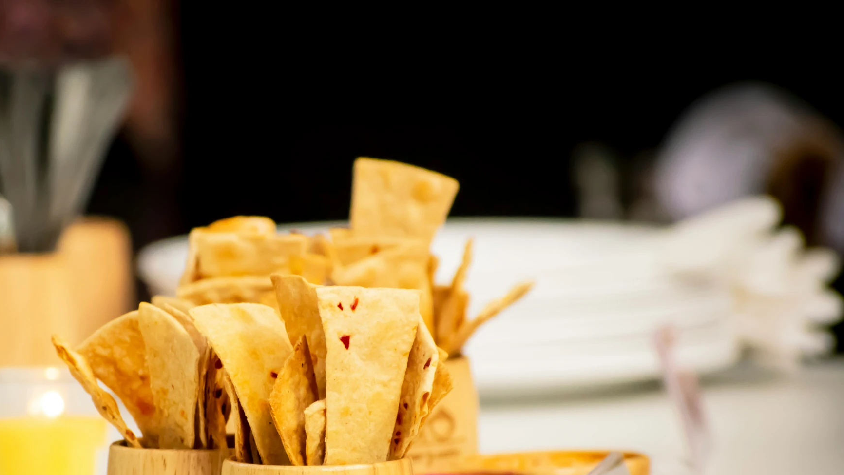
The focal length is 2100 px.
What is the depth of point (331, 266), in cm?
83.5
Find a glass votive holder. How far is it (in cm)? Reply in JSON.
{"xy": [43, 446], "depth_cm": 105.5}
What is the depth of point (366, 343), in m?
0.72
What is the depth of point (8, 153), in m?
1.43
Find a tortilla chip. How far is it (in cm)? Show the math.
Location: (365, 366)
Edge pixels: (356, 463), (372, 289)
Apparent size = sqrt((372 - 356)^2 + (463 - 289)^2) = 175 px
Actual size: about 6.0 cm
Depth = focal length * actual size / apparent size = 2100 * 6.0 / 175 = 72.0 cm
